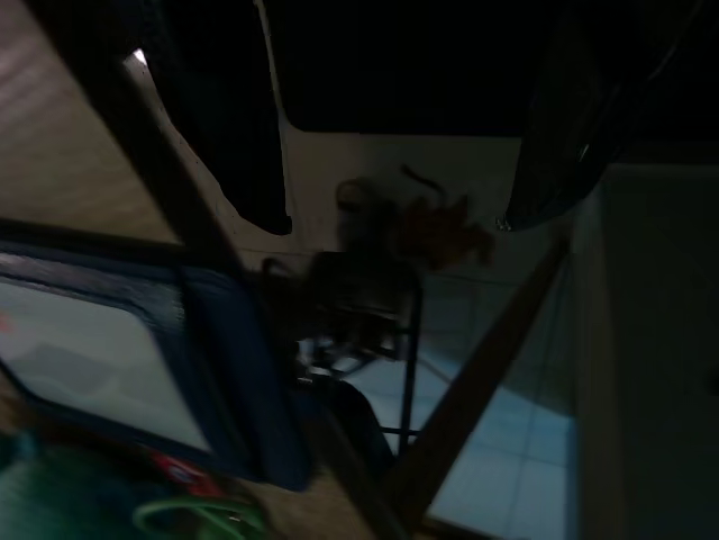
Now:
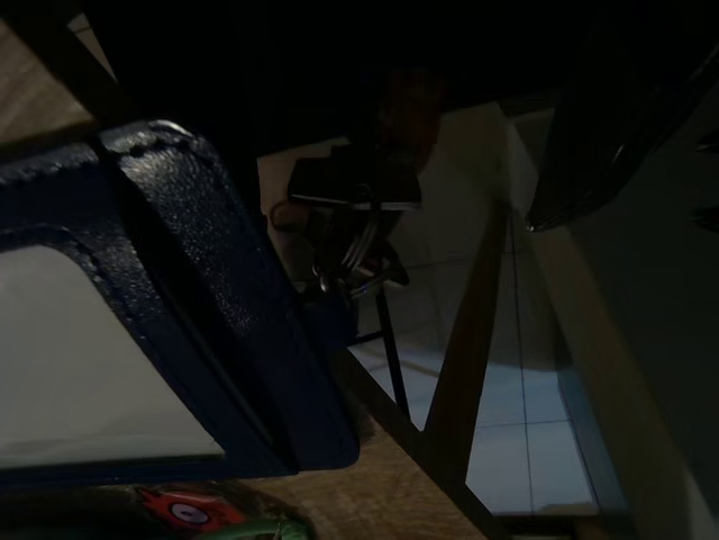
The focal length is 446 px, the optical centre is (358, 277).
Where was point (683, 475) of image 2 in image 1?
out of view
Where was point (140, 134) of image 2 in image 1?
moved
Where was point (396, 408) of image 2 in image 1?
[366, 438]
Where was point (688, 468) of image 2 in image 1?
out of view
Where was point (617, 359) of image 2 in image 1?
[608, 437]
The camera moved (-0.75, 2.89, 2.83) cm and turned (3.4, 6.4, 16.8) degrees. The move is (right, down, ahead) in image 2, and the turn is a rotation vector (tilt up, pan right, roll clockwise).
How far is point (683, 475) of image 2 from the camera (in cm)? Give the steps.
Match in image 1: out of view, so can't triangulate
Estimated depth ≈ 25.4 cm
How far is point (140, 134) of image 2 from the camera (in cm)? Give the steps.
Match in image 1: it moved, so can't triangulate
Estimated depth ≈ 6.0 cm
